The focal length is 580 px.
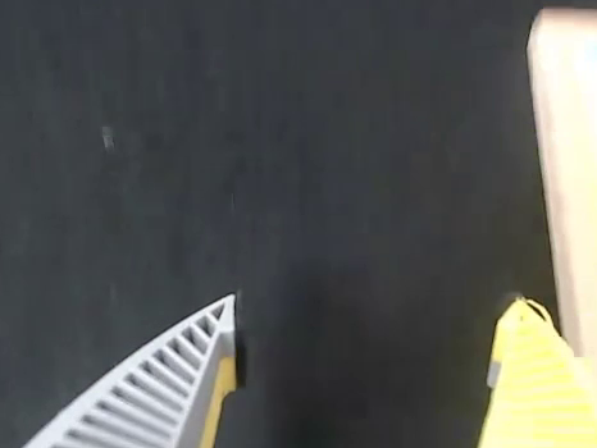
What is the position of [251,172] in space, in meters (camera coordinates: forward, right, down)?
(0.160, -0.013, -0.014)

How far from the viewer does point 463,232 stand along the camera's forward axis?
158 mm

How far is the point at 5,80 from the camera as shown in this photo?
6.51 inches

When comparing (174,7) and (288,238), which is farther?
(174,7)

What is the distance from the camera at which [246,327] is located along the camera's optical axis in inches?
5.86

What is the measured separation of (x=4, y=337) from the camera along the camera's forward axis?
146 mm

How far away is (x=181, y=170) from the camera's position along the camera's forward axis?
0.159 m

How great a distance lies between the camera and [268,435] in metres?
0.143

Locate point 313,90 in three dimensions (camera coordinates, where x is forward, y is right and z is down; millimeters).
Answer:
(167, 4, -39)

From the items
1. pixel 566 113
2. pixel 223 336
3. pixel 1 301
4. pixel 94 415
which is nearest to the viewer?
pixel 94 415

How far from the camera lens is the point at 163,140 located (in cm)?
16.2

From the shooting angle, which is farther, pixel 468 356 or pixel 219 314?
pixel 468 356

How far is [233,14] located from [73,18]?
0.159 ft

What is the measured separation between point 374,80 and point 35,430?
129 mm

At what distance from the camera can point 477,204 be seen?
161 mm

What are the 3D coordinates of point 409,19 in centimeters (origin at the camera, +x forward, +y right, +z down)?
(17.8, 3.4, -6.2)

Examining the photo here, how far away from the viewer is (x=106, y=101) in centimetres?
16.5

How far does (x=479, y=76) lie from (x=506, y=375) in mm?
102

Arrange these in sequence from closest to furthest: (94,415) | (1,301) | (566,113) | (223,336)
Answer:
(94,415)
(223,336)
(1,301)
(566,113)

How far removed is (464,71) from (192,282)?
0.100 meters

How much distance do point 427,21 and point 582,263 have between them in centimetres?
8.3

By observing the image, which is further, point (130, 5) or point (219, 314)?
point (130, 5)
